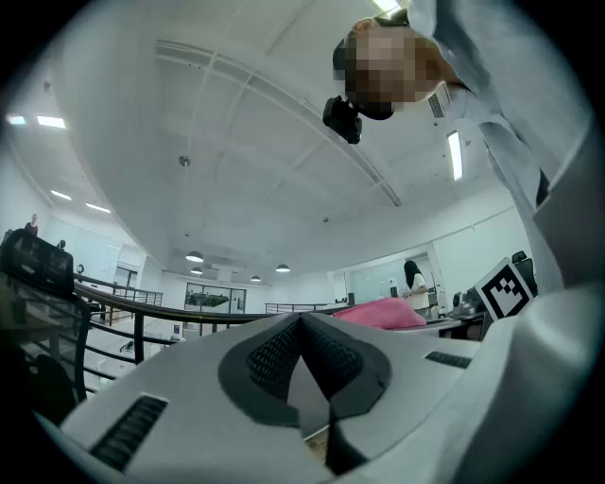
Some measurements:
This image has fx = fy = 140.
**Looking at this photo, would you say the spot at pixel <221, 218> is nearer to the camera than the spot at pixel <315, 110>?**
no

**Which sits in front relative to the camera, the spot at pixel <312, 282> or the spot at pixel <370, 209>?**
spot at pixel <370, 209>

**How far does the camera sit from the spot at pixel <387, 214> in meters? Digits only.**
3.70

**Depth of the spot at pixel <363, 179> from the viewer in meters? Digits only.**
2.99

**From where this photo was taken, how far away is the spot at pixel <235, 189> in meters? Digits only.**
3.14

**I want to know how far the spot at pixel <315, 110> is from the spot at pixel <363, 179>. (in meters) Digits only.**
1.97

